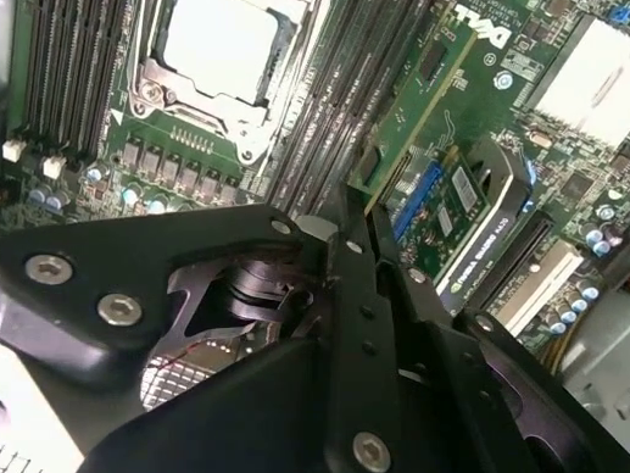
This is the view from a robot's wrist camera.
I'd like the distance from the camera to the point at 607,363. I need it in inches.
9.7 in
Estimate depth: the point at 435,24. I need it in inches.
8.0 in
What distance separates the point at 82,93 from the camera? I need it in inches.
9.1 in
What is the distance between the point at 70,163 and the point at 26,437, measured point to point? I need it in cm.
19.9 cm
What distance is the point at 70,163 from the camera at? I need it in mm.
242 mm
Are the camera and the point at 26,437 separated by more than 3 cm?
Yes
